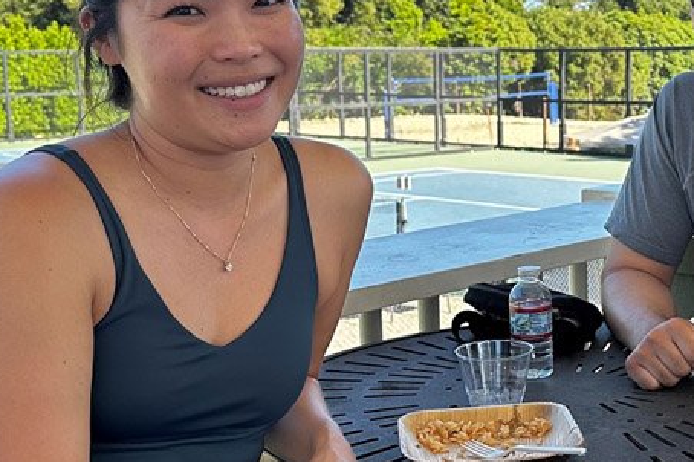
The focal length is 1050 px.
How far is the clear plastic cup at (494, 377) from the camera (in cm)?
143.0
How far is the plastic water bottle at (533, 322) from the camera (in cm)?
163.0
